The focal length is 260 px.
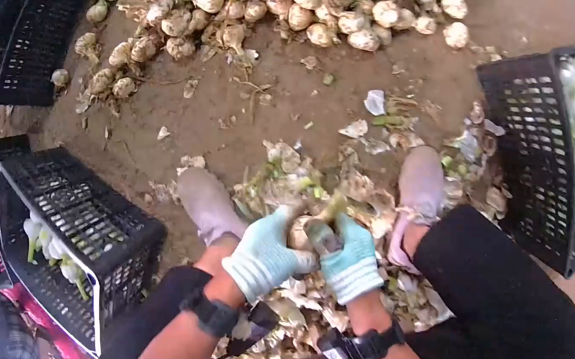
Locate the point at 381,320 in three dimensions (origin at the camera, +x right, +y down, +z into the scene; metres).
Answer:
(0.100, 0.147, 0.237)

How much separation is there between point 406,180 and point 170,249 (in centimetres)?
51.5

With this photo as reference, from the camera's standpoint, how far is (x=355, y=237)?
26.5cm

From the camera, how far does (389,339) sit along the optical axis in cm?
22.4

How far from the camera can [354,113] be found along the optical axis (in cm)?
46.7

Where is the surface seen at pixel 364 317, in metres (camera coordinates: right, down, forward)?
(0.082, 0.144, 0.241)

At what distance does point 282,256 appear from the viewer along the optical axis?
25.3 cm

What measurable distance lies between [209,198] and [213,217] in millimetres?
36

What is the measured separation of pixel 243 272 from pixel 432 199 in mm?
361

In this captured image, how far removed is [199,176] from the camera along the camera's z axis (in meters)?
0.476

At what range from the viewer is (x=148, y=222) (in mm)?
500

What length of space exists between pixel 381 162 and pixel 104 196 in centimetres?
59.8

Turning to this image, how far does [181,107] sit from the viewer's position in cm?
49.0

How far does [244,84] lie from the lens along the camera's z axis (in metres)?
0.471

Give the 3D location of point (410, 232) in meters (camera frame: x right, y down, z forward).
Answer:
(0.214, 0.087, 0.415)

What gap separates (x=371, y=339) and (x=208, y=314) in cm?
17.1

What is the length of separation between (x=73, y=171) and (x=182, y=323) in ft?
1.752

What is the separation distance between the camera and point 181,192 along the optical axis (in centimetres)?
47.5
